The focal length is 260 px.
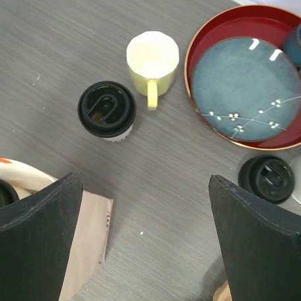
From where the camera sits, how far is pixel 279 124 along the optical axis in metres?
0.473

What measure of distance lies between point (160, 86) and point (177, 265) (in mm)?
315

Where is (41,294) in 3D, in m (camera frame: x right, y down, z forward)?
(-0.041, 0.054, 0.095)

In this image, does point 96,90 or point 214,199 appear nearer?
point 214,199

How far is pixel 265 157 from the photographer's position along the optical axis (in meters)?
0.453

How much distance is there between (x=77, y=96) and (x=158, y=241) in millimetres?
318

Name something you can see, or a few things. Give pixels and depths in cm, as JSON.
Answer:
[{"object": "table", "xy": [37, 51], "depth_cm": 52.4}, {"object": "red tray", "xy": [228, 22], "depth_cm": 52.9}, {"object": "blue-grey plate", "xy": [243, 84], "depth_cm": 49.9}, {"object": "pale yellow mug", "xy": [152, 58], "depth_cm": 40.2}]

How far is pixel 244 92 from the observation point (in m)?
0.496

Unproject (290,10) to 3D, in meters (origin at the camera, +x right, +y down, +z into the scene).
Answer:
(0.293, -0.293, 0.531)

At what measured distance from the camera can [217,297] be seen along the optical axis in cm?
39.7

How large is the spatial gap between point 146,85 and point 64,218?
1.088 feet

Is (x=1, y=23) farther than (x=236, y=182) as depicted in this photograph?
Yes

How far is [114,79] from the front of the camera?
0.514 m

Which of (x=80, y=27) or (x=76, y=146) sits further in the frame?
(x=80, y=27)

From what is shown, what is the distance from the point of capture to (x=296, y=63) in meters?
0.486

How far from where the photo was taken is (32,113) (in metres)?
0.501

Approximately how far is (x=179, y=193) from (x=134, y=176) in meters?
0.089

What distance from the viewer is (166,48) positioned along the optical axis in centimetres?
40.5
